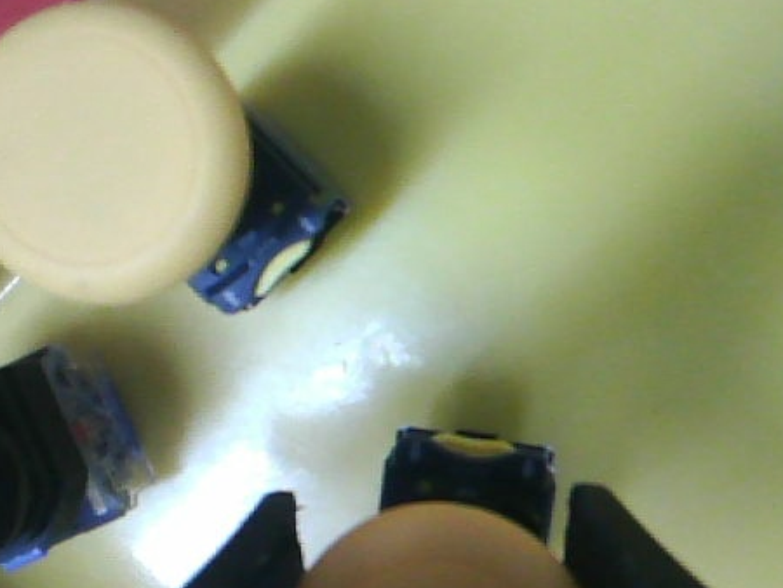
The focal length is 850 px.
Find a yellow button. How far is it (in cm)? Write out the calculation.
Location: (100, 138)
Endpoints: (101, 4), (101, 301)
Apparent size = 301 - 4 = 297 px
True size ≈ 3.8 cm
Distance from the camera = focal length × true size / apparent size = 850 × 3.8 / 297 = 10.9 cm
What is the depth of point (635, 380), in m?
0.18
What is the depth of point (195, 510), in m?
0.19
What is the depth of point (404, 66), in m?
0.18
